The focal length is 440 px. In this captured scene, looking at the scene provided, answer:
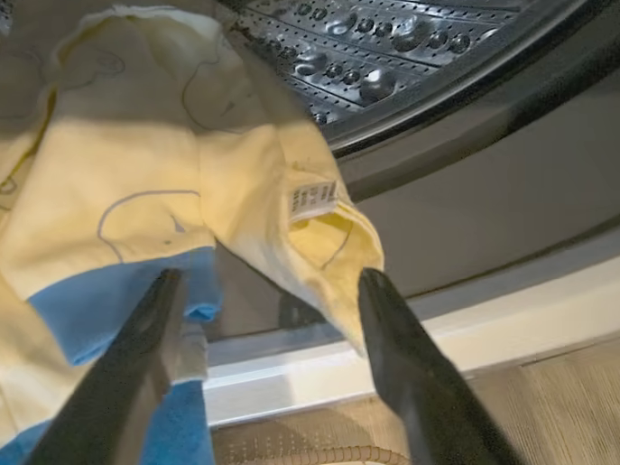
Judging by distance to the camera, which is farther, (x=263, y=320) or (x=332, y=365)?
(x=332, y=365)

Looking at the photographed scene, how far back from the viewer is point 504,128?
0.153 meters

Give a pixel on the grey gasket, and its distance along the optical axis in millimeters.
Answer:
[557, 155], 140 millimeters

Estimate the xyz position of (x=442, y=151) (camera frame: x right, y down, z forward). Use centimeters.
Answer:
(4.9, -3.0, 16.8)

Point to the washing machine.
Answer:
[601, 264]

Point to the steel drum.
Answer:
[420,13]

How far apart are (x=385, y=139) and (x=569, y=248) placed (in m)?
0.077

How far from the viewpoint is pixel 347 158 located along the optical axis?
0.191 meters

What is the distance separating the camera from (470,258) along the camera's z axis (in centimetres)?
15.4

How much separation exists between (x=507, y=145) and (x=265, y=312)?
0.103m

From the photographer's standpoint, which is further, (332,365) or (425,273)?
(332,365)

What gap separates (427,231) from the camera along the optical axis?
0.165 m

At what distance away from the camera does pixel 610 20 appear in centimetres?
12.7

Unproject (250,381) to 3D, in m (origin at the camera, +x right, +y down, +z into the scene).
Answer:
(-0.034, 0.083, 0.246)

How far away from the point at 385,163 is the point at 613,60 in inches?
3.14

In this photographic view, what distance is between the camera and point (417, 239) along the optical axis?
16.6cm

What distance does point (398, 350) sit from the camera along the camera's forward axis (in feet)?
0.269

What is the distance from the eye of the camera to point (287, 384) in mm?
251
